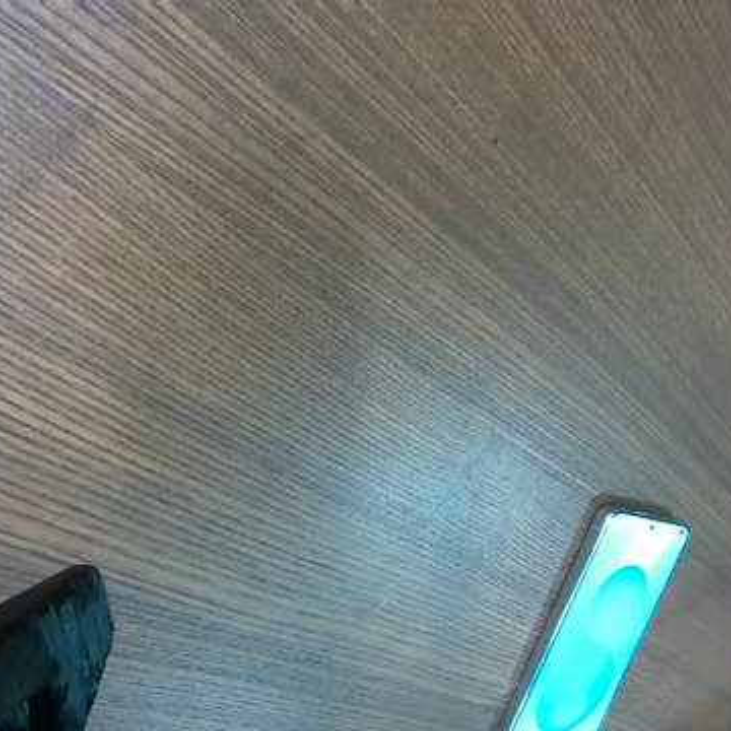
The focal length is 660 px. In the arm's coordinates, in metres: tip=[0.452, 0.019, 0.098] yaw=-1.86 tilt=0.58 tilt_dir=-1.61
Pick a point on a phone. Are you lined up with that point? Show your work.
Phone: pixel (632, 547)
Where the gripper would land: (214, 378)
Error right in the image ≈ 0.182 m
Error up in the image ≈ -0.114 m
Image right, in the arm's axes = (cos(yaw), sin(yaw)) = (cos(-1.86), sin(-1.86)) = (-0.285, -0.958)
Image up, in the arm's axes = (-sin(yaw), cos(yaw)) = (0.958, -0.285)
Move = error right * image right + error up * image up = 0.182 * (-0.285, -0.958) + (-0.114) * (0.958, -0.285) = (-0.161, -0.142) m
New position = tip + move = (0.452, 0.019) + (-0.161, -0.142) = (0.291, -0.123) m
Length of the move = sqrt((-0.161)^2 + (-0.142)^2) = 0.215 m
Lined up (within 0.02 m)? 0.215 >= 0.02, so no
